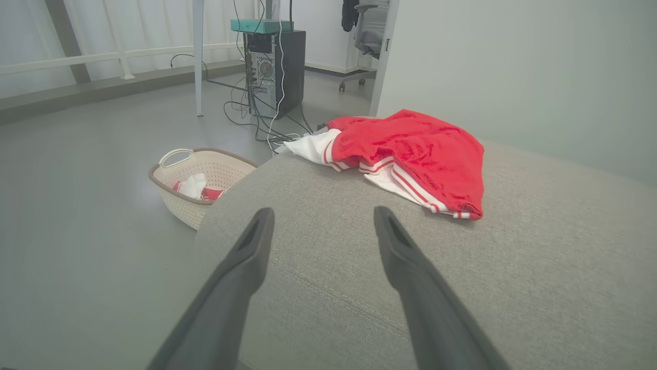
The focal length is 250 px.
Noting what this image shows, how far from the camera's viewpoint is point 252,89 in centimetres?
150.2

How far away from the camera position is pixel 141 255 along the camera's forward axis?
679 mm

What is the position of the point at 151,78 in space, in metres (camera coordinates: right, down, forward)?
(-1.369, -0.920, 1.910)

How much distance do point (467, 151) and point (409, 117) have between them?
12.1 centimetres

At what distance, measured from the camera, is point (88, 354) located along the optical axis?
478 millimetres

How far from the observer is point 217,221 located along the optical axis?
0.995 ft

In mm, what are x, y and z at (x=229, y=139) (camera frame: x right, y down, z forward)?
(-529, -313, 1355)

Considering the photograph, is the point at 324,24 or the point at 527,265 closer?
the point at 527,265

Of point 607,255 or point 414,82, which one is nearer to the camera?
point 607,255

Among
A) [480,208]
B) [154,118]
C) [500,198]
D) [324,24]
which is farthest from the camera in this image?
[324,24]

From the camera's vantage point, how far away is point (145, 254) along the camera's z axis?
26.86 inches

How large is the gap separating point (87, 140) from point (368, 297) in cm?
163.9

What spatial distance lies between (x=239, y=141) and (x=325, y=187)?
3.788 feet

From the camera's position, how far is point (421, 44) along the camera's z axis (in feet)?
2.456

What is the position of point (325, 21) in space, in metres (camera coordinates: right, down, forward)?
(-0.030, -1.906, 2.691)

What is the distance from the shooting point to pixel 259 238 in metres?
0.084

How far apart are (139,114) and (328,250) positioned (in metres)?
1.834

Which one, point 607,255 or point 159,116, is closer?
point 607,255

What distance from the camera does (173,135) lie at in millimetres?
1326

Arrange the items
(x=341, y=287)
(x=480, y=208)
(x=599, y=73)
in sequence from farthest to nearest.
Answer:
(x=599, y=73), (x=480, y=208), (x=341, y=287)

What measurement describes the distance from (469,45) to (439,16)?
4.64 inches

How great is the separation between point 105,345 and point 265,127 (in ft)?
4.137

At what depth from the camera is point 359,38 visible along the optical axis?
89.66 inches
